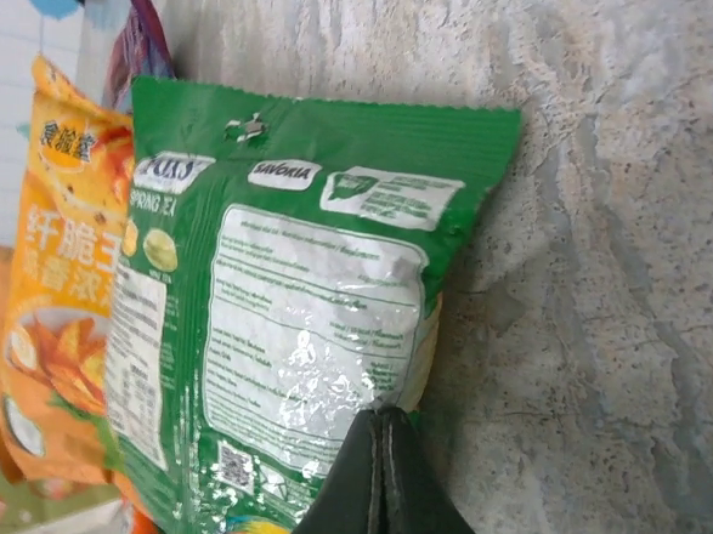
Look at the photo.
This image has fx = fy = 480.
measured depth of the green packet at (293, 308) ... 0.102 m.
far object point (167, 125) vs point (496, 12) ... Point (167, 125).
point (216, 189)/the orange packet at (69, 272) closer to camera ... Point (216, 189).
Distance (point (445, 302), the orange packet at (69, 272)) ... 0.160 m.
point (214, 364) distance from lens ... 0.119 m.
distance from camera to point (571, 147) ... 0.084 m.
